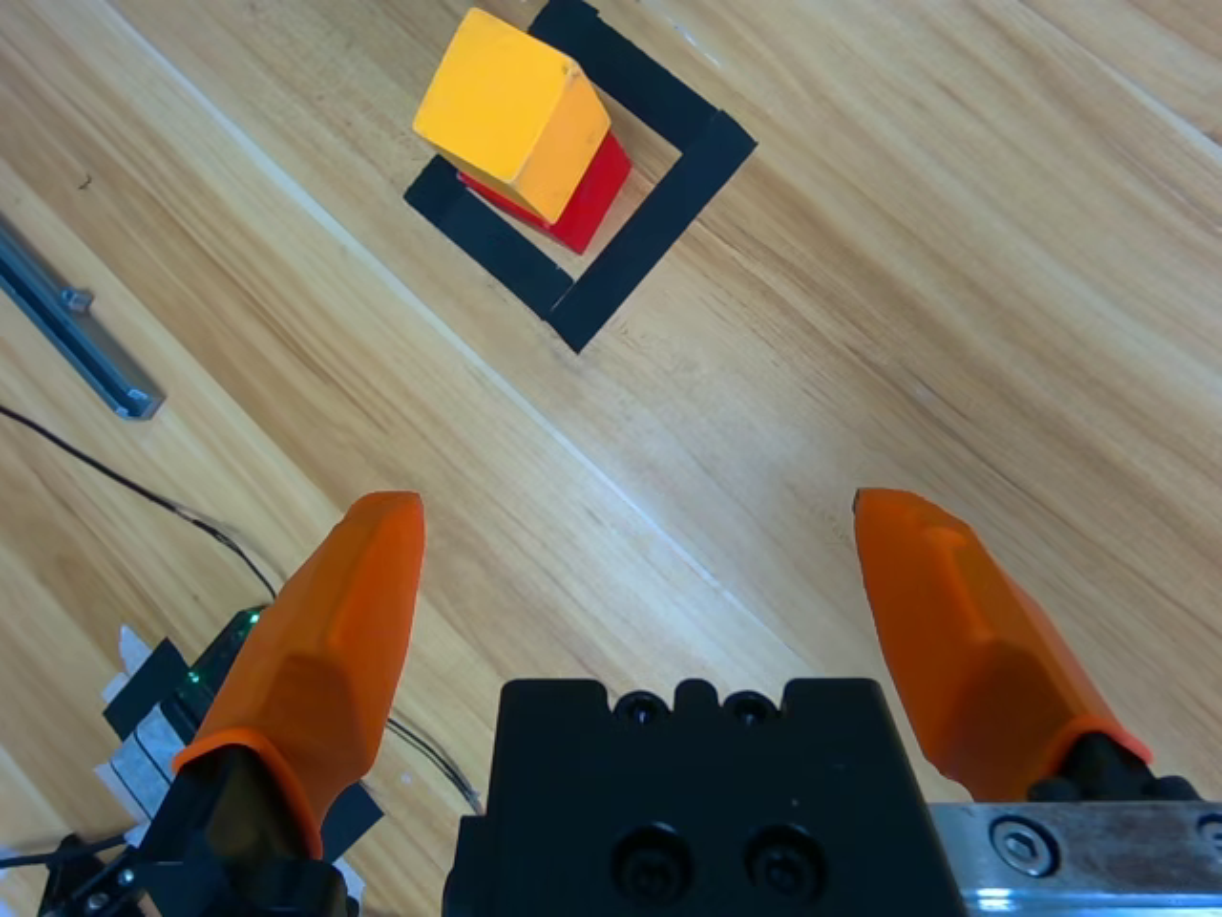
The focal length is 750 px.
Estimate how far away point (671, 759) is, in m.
0.074
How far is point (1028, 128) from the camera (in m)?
0.252
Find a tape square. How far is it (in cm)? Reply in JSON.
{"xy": [657, 211], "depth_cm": 28.4}
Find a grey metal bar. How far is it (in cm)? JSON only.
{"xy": [73, 329], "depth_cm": 33.5}
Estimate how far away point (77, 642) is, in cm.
36.1
